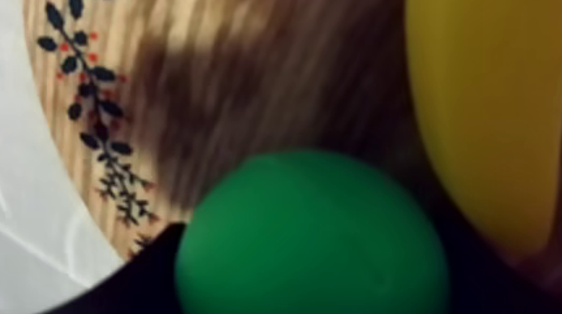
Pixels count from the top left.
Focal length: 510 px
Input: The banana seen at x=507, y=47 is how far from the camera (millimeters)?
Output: The banana seen at x=507, y=47 sits about 71 millimetres away.
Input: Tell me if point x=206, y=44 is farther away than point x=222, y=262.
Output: Yes
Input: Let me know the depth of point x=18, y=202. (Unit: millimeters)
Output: I'd estimate 214 millimetres.
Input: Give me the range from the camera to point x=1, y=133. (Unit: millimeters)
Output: The camera is 191 millimetres from point x=1, y=133.
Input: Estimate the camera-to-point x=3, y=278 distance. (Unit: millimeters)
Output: I'd say 271 millimetres.
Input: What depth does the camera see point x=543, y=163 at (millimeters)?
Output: Depth: 86 millimetres.
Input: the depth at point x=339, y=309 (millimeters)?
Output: 87 millimetres, roughly.
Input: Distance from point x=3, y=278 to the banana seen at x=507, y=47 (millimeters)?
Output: About 301 millimetres, straight-line.
